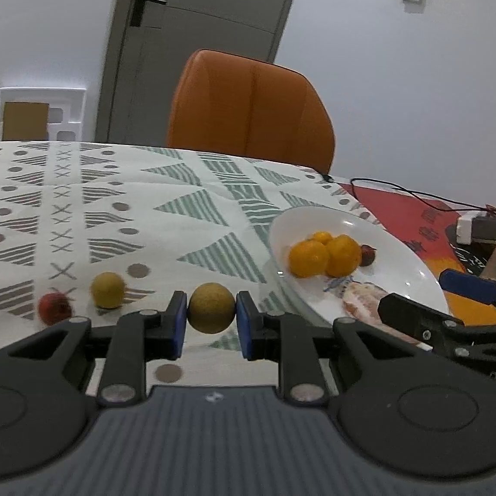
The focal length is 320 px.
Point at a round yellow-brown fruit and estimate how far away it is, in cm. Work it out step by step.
Pixel: (211, 308)
Endpoints: (211, 282), (211, 334)
Apparent size = 334 - 282 = 52 px
Real size ≈ 2.3 cm
Depth = focal length × real size / apparent size = 320 × 2.3 / 52 = 14.2 cm
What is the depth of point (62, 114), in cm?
143.3
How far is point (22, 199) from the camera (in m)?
0.295
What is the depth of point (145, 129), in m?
1.643
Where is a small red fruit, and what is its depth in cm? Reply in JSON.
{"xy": [55, 308], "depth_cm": 18.6}
